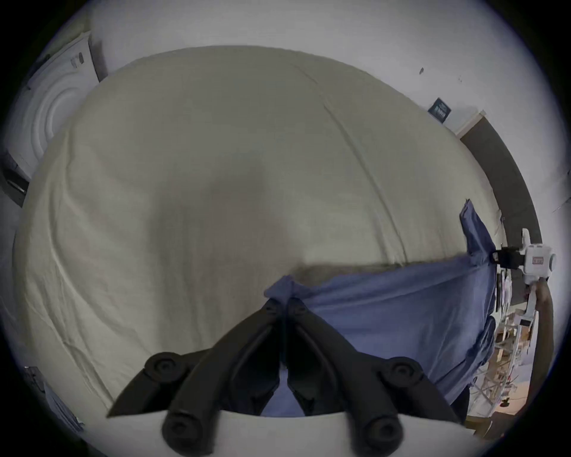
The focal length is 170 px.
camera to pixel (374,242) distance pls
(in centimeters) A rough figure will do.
About 16 cm
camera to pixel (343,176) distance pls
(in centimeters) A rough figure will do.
About 18 cm
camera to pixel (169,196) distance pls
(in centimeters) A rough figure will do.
About 13 cm
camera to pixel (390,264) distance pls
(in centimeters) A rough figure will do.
About 16 cm
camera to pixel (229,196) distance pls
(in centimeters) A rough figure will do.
About 15 cm
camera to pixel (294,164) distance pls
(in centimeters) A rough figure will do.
About 17 cm
